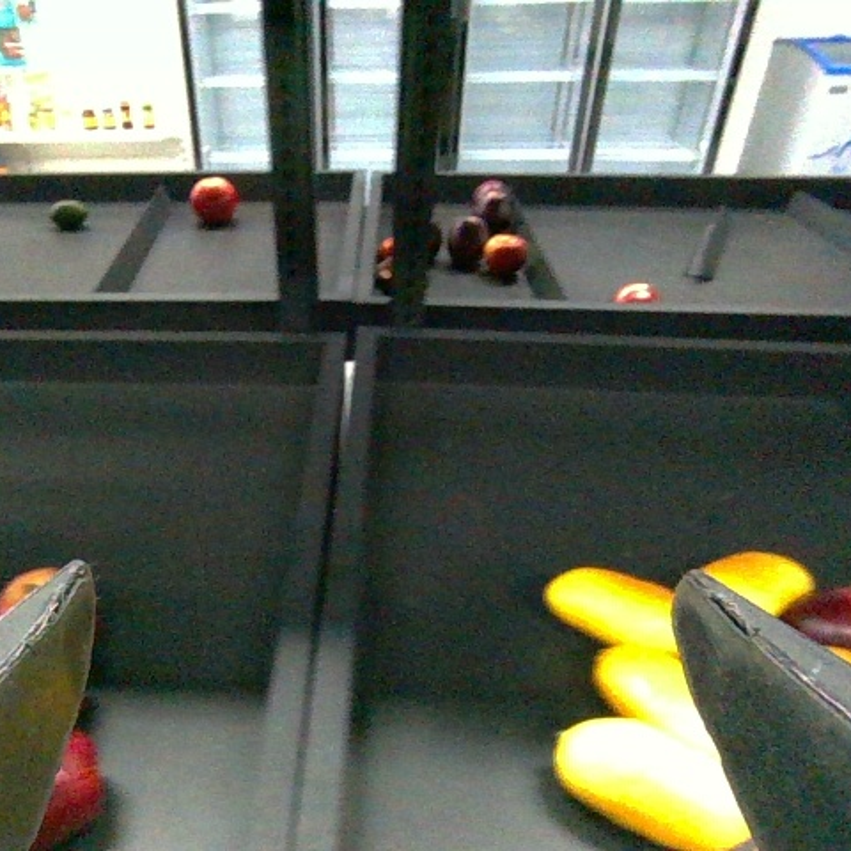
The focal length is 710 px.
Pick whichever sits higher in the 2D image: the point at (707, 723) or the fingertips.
The fingertips are higher in the 2D image.
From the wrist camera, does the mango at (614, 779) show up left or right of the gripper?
Right, as far as I can tell.
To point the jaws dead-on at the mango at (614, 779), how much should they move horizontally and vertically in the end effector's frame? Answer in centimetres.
The gripper should go 16.7 cm to the right and 32.4 cm down.
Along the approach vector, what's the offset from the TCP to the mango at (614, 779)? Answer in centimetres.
18.8 cm or so.
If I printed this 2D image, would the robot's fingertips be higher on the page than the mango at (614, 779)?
Yes.
